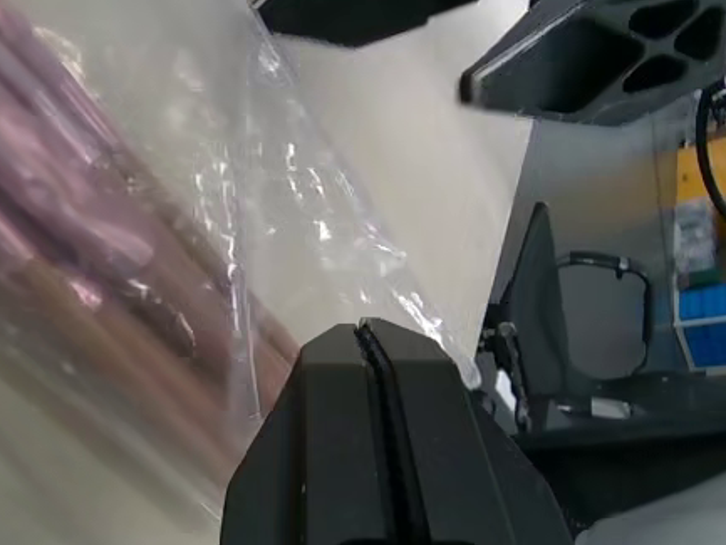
measured depth of the surface at (x=128, y=230) = 11.7 centimeters.
the surface at (x=487, y=242) distance from viewpoint = 26.1 centimeters.
true distance the surface at (x=128, y=230) to the surface at (x=186, y=207) = 1.8 centimeters.
the surface at (x=259, y=2) camera depth = 15.8 centimeters.
camera range to the surface at (x=297, y=46) = 17.4 centimeters.
